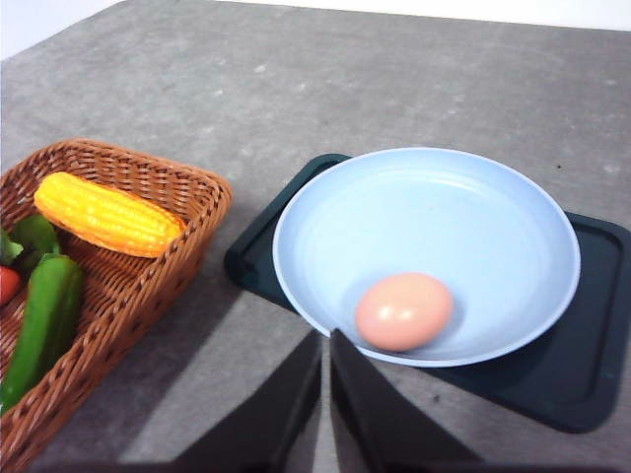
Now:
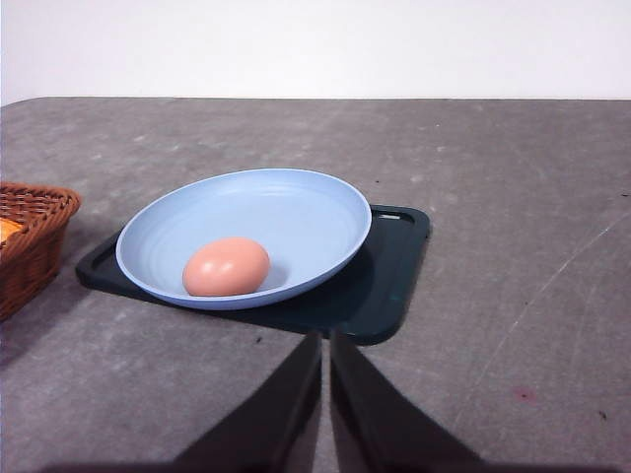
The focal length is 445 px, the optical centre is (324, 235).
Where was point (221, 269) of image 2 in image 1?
[400, 318]
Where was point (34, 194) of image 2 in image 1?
[178, 176]
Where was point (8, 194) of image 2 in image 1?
[150, 170]
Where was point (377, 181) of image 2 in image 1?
[558, 167]
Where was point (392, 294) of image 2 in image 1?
[605, 367]
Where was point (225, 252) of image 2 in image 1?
[407, 298]
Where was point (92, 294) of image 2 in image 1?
[243, 295]
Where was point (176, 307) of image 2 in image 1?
hidden
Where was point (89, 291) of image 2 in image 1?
[239, 291]
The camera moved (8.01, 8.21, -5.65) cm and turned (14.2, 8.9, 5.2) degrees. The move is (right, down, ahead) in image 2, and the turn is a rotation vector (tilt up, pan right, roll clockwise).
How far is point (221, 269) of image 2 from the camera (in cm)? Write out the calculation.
In image 1: (400, 318)
Lens distortion: small
Corrected for the turn = (400, 318) rotated by (-14.2, -8.9, -5.2) degrees = (346, 433)
Shift in y = 433 - 269 = 164 px
Pixels from centre = 433 - 235 = 198 px
Depth = (focal length * move down - pixels from centre * move ahead) / shift = (445 * 8.21 - 198 * (-5.65)) / 164 = (3653.45 - (-1118.7)) / 164 = 4772.15 / 164 = 29.1 cm
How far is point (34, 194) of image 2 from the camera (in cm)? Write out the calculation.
In image 1: (178, 176)
Lens distortion: small
Corrected for the turn = (178, 176) rotated by (-14.2, -8.9, -5.2) degrees = (96, 304)
Shift in y = 304 - 194 = 110 px
Pixels from centre = 304 - 235 = 69 px
Depth = (focal length * move down - pixels from centre * move ahead) / shift = (445 * 8.21 - 69 * (-5.65)) / 110 = (3653.45 - (-389.85)) / 110 = 4043.3 / 110 = 36.8 cm
